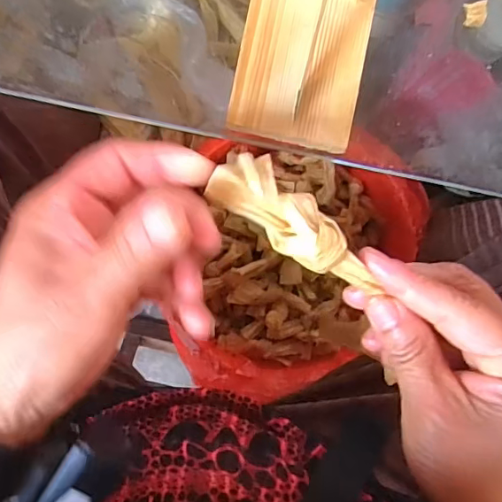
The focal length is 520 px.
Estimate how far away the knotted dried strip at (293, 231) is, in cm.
21.4
